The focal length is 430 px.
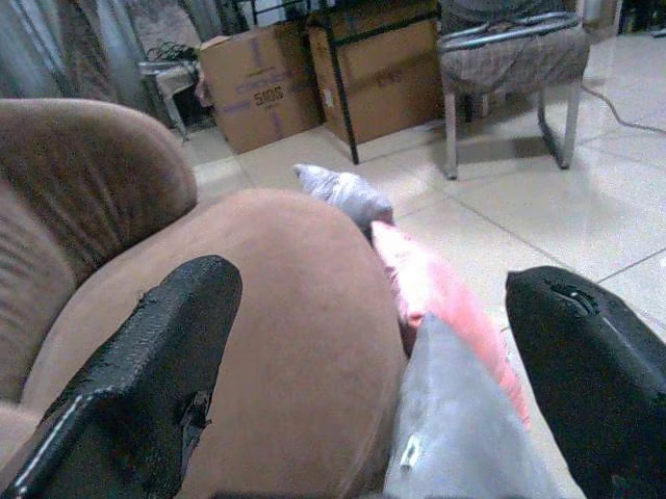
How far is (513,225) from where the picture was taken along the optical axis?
1186 millimetres

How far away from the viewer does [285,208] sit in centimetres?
72.7

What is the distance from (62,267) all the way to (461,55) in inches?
45.15

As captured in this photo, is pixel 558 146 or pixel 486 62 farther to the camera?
pixel 558 146

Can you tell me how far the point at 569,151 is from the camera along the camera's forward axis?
1.329 m

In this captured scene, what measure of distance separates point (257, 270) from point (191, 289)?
0.494 m

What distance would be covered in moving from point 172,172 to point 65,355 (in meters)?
0.396

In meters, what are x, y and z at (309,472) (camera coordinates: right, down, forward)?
(-0.023, 0.190, 0.366)

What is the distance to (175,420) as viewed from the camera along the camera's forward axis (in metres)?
0.069

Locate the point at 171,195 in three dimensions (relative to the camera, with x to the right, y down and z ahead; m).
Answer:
(-0.318, -0.106, 0.824)

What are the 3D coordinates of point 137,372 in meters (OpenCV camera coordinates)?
(-0.029, 0.018, 0.063)

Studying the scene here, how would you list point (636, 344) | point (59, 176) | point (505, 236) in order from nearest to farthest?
1. point (636, 344)
2. point (59, 176)
3. point (505, 236)

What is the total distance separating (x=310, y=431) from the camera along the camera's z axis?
15.25 inches

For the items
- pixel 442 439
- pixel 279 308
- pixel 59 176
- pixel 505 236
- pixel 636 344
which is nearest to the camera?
pixel 636 344

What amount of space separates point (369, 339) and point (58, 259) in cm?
56.6

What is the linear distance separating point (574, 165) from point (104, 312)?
1383 mm

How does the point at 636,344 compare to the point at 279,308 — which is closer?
the point at 636,344

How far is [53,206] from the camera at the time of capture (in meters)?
0.714

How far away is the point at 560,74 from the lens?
1188 millimetres

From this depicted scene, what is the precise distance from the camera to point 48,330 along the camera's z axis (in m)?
0.640

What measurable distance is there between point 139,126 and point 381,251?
0.500 m

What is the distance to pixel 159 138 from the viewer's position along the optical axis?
2.663 feet

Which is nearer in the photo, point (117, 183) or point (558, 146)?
point (117, 183)
